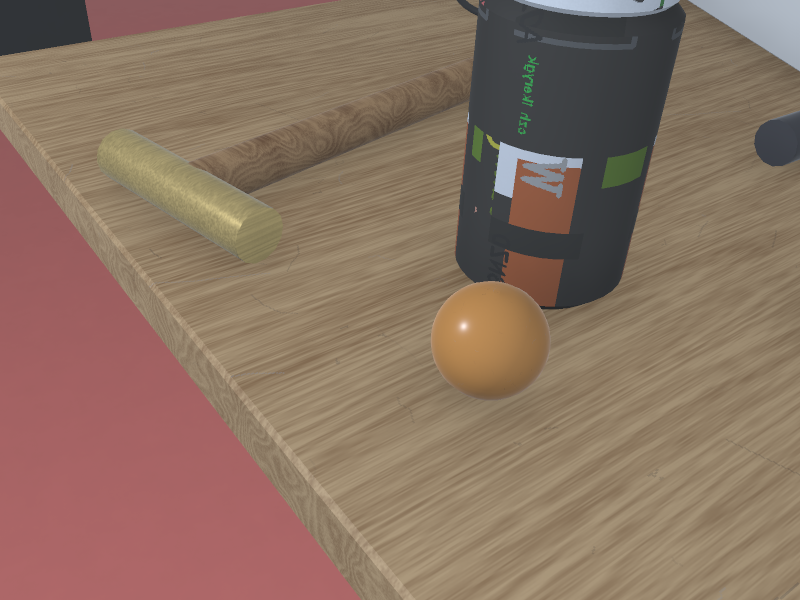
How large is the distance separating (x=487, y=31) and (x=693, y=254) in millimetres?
161

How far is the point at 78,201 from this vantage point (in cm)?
40.9

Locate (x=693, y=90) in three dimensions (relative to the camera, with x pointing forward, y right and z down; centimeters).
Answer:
(55.8, 20.1, -14.4)

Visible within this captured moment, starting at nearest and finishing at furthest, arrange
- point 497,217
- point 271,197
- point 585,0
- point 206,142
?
1. point 585,0
2. point 497,217
3. point 271,197
4. point 206,142

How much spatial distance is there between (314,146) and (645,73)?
0.191 meters

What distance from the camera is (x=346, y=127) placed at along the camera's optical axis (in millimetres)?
438

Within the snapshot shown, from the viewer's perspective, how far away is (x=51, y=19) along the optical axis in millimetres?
2672

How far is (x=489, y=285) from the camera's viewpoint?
0.934 ft

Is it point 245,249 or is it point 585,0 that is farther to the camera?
point 245,249

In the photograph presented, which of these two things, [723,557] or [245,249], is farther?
[245,249]

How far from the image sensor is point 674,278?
36.9cm

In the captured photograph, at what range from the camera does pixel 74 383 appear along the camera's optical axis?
5.283 feet

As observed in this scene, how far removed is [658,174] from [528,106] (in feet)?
0.619

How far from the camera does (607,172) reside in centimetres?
30.3

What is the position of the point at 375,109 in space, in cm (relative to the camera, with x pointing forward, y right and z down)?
(45.3, -1.4, -10.6)

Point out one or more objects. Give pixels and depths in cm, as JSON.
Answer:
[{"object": "ball", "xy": [490, 340], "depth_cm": 27.2}]

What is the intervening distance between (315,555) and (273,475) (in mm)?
1077

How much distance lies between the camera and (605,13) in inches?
10.64
